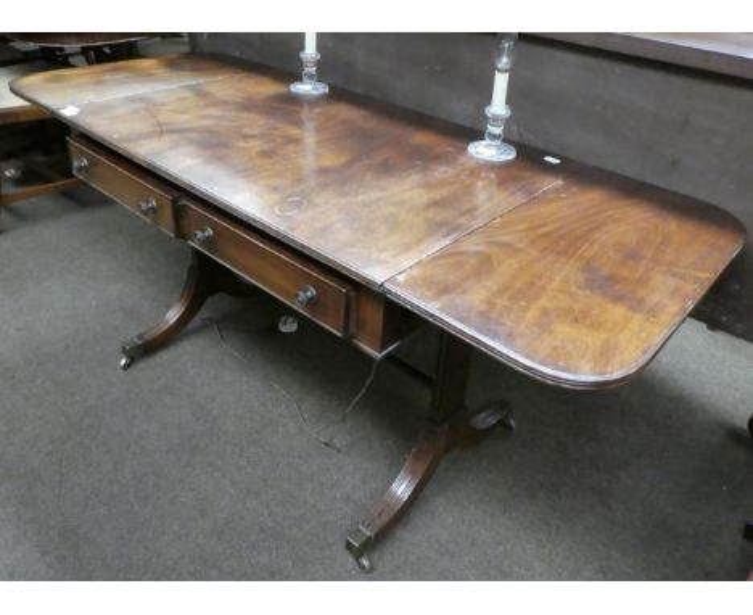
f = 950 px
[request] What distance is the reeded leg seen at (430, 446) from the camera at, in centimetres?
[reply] 205.5 cm
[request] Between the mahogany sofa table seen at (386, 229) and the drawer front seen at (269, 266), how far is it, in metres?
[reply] 0.240 m
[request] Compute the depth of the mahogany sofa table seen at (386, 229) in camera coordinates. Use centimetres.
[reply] 169.9 cm
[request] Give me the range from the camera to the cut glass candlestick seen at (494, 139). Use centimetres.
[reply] 199.5 cm
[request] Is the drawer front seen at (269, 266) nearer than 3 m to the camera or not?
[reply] Yes
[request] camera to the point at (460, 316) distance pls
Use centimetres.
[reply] 150.1 cm
